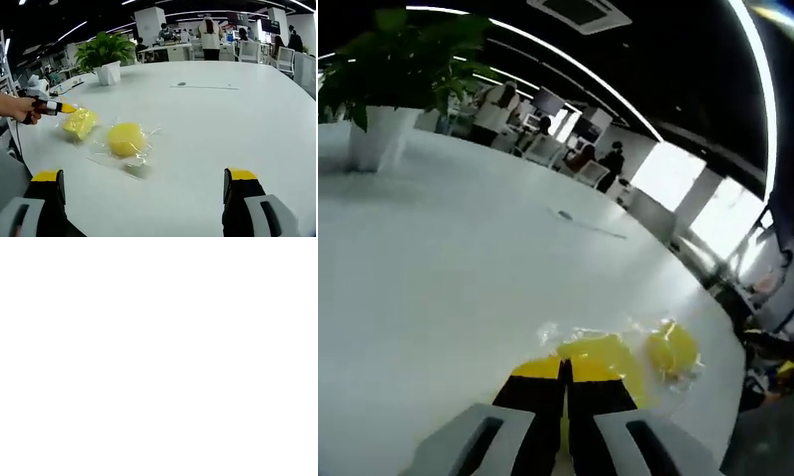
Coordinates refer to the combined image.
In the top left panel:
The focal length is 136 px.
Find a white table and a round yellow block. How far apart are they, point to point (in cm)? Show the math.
White table: pixel (246, 121), depth ~ 27.6 cm
Round yellow block: pixel (125, 138), depth ~ 26.3 cm
Gap in the image plane ~ 30.1 cm
Depth gap = 27.6 - 26.3 = 1.3 cm
Distance = sqrt(gap in the image plane**2 + depth gap**2) = sqrt(30.1**2 + 1.3**2) = 30.1 cm
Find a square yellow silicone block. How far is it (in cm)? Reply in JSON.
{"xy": [80, 122], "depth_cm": 35.8}
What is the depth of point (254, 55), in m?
1.736
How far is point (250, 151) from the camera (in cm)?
19.9
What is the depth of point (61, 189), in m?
0.081
